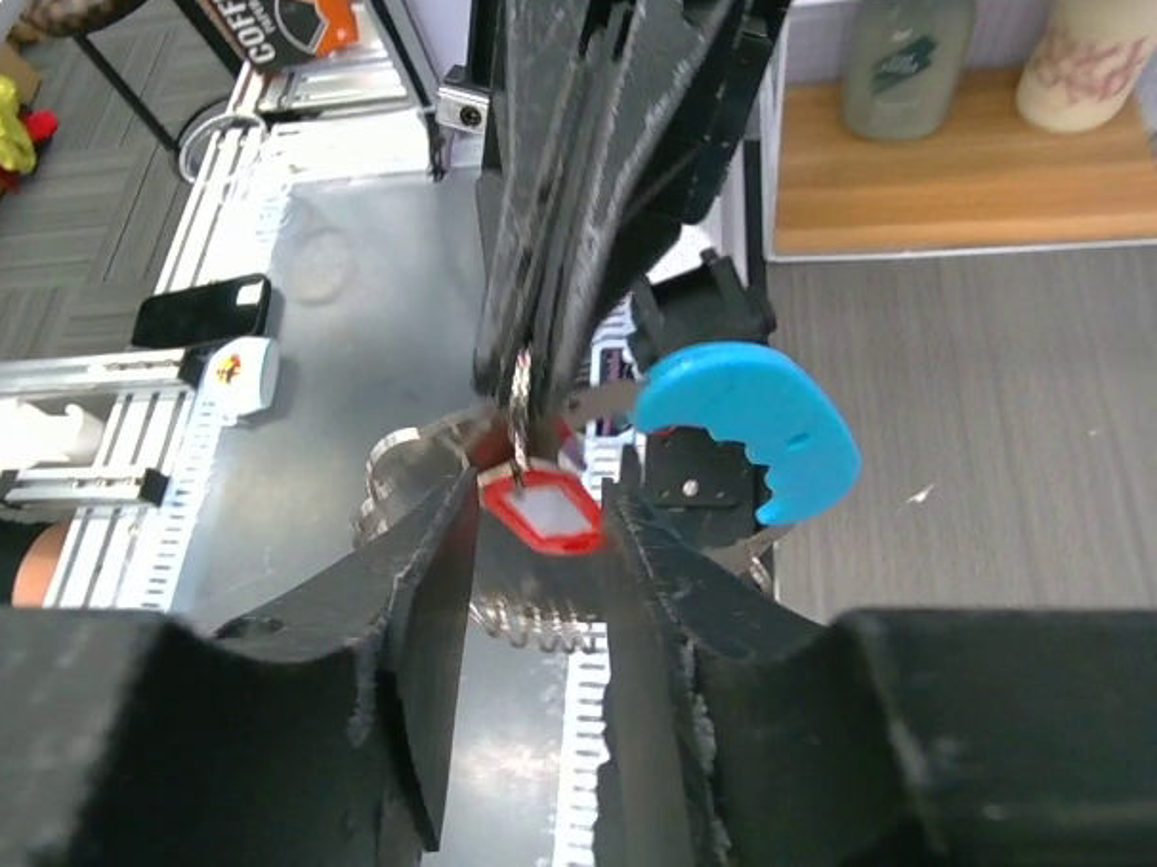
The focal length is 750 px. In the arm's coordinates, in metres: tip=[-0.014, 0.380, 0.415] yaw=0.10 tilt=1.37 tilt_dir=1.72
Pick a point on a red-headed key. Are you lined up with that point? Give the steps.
Red-headed key: at (546, 510)
Where the gripper would land if lowered vertically: (540, 506)
Offset right in the image ≈ 0.000 m
Offset up in the image ≈ 0.001 m
Image right, in the arm's axes = (cos(yaw), sin(yaw)) = (cos(0.10), sin(0.10)) = (0.995, 0.100)
Image up, in the arm's axes = (-sin(yaw), cos(yaw)) = (-0.100, 0.995)
Move = offset right × image right + offset up × image up = 0.000 × (0.995, 0.100) + 0.001 × (-0.100, 0.995) = (0.000, 0.001) m
Goal = tip + move = (-0.014, 0.380) + (0.000, 0.001) = (-0.014, 0.381) m
Length of the move = √(0.000² + 0.001²) = 0.001 m
Lined up (within 0.02 m)? 0.001 < 0.02, so yes
